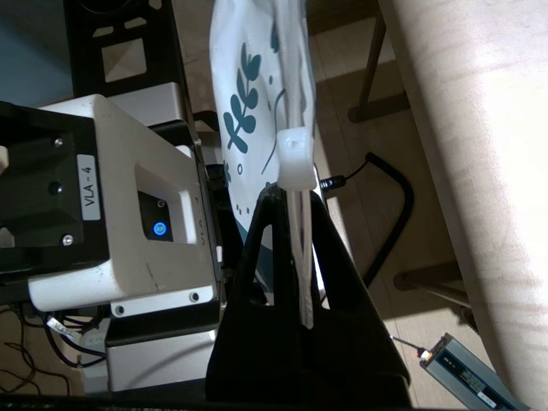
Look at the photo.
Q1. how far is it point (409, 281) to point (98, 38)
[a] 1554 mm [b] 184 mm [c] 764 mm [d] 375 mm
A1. [c]

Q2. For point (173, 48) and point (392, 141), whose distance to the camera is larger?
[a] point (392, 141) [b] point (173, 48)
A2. [a]

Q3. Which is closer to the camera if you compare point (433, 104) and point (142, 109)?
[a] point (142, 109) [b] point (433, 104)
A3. [b]

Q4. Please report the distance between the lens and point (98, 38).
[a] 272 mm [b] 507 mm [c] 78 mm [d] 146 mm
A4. [b]

